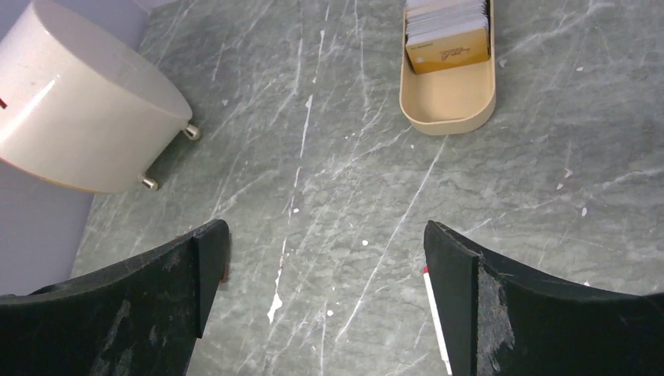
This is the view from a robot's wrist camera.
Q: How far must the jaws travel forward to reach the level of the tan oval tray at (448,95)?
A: 26.7 cm
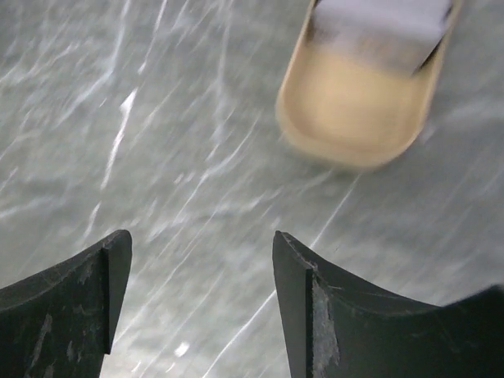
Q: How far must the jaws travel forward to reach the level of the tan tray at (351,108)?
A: 16.2 cm
